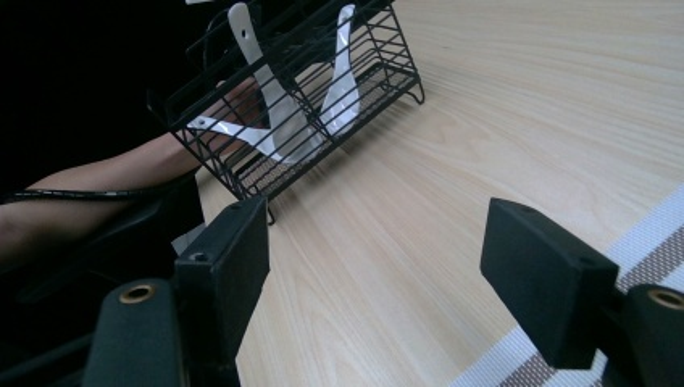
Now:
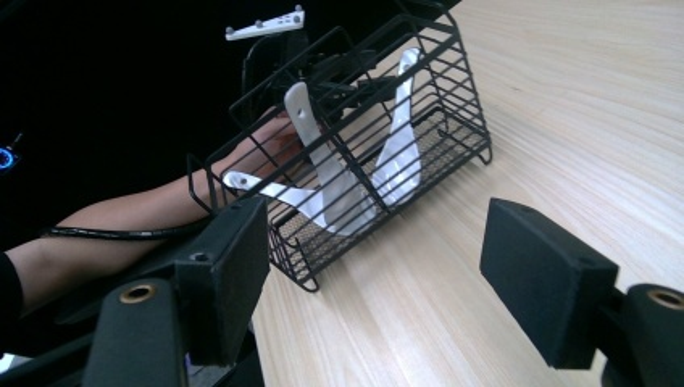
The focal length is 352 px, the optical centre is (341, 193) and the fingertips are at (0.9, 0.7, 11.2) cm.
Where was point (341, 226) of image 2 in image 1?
[286, 153]
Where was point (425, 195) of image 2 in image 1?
[364, 129]
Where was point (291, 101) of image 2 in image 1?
[234, 19]
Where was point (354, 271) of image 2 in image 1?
[304, 201]
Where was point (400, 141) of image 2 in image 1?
[344, 85]
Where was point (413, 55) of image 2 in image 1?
[350, 10]
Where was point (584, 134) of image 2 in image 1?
[503, 71]
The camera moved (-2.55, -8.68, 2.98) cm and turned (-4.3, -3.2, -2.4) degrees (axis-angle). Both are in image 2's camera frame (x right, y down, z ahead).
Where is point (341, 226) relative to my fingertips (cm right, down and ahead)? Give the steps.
In image 1: (286, 153)
Lens distortion: small
With the camera's turn undone = (286, 153) rotated by (4.3, 3.2, 2.4) degrees = (308, 124)
Disparity in y = 124 - 226 = -102 px
Pixels from centre = 124 - 193 = -69 px
Depth = (focal length * move down - pixels from centre * move ahead) / disparity = (352 * (-8.68) - (-69) * 2.98) / (-102) = (-3055.36 - (-205.62)) / (-102) = -2849.74 / (-102) = 27.9 cm
Right of the camera = (x - centre x) * depth / focal length = (341 - 341) * 27.9 / 352 = 0.0 cm
Down from the camera = (y - centre y) * depth / focal length = (226 - 193) * 27.9 / 352 = 2.6 cm
Offset = (right, down, depth) - fingertips = (0.0, 2.6, 27.9) - (0.9, 0.7, 11.2) = (-0.9, 1.9, 16.7) cm
Would closing now pinch that exact spot? no
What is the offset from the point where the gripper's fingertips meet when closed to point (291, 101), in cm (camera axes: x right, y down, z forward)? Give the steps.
In image 1: (234, 19)
Lens distortion: small
With the camera's turn undone = (234, 19) rotated by (4.3, 3.2, 2.4) degrees = (259, -16)
Disparity in y = -16 - 101 = -117 px
Pixels from centre = -16 - 193 = -209 px
Depth = (focal length * move down - pixels from centre * move ahead) / disparity = (352 * (-8.68) - (-209) * 2.98) / (-117) = (-3055.36 - (-622.82)) / (-117) = -2432.54 / (-117) = 20.8 cm
Right of the camera = (x - centre x) * depth / focal length = (291 - 341) * 20.8 / 352 = -3.0 cm
Down from the camera = (y - centre y) * depth / focal length = (101 - 193) * 20.8 / 352 = -5.4 cm
Offset = (right, down, depth) - fingertips = (-3.0, -5.4, 20.8) - (0.9, 0.7, 11.2) = (-3.9, -6.1, 9.6) cm
Would closing now pinch that exact spot? no
